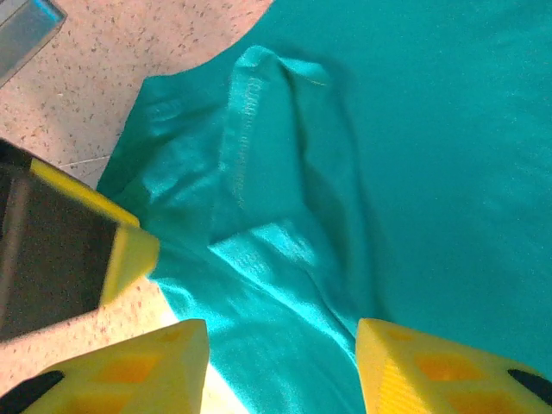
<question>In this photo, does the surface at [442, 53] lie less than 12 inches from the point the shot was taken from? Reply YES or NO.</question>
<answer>YES</answer>
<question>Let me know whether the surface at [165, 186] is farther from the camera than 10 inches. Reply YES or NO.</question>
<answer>NO</answer>
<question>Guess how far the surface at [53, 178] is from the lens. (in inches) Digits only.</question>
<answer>6</answer>
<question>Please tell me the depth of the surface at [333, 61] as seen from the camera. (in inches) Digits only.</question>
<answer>8</answer>
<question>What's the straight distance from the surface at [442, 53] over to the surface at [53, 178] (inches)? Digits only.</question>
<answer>9</answer>
